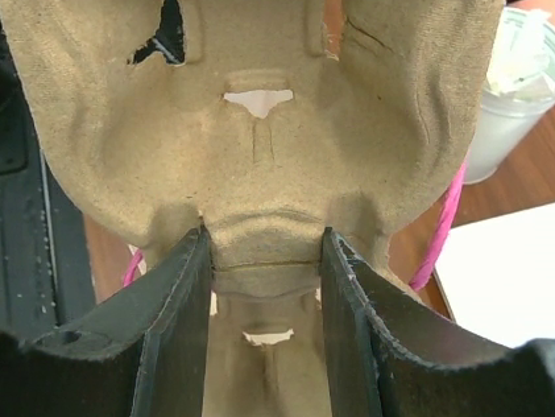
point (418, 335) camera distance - 0.076 meters.
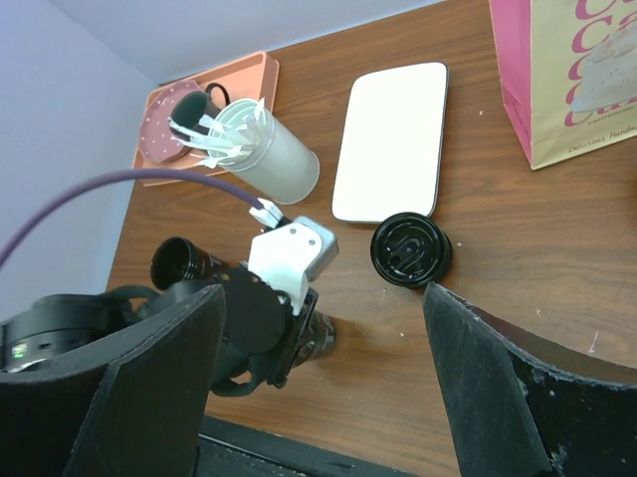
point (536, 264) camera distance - 0.464 meters.
